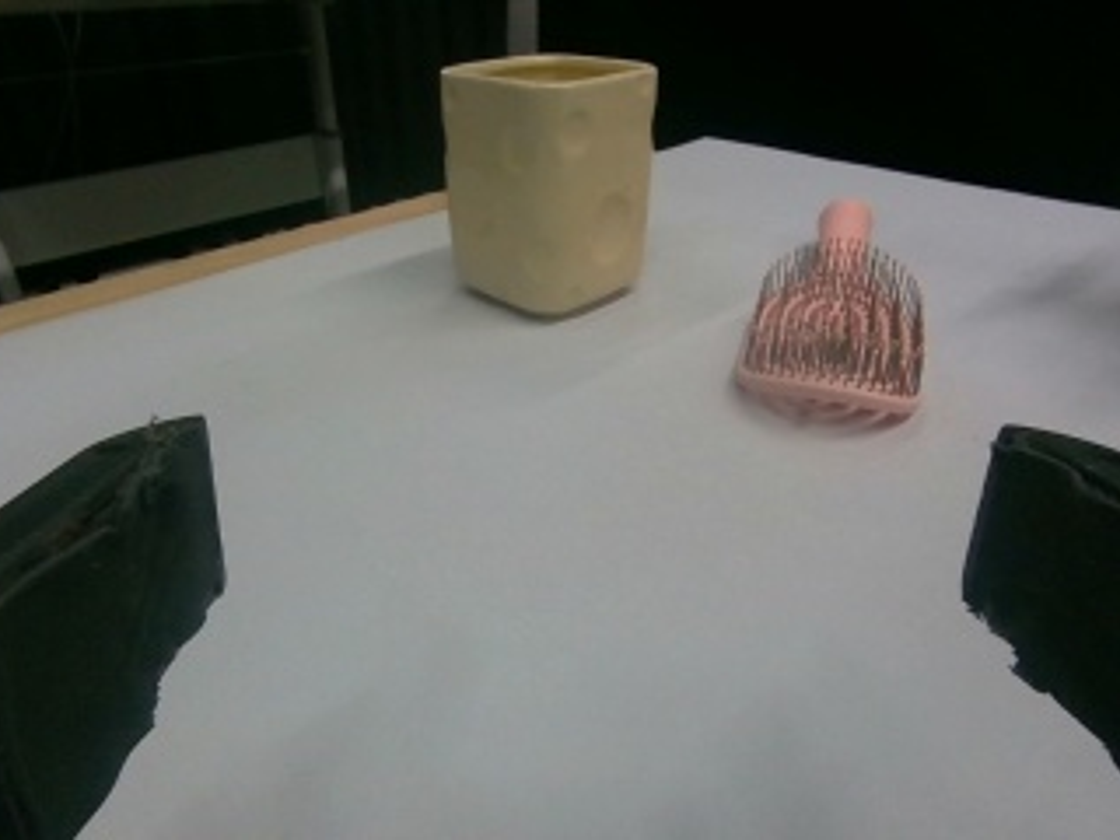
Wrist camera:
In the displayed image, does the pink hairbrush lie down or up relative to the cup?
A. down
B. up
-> A
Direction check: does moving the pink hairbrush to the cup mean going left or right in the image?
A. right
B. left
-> B
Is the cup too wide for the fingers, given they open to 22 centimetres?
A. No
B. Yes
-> A
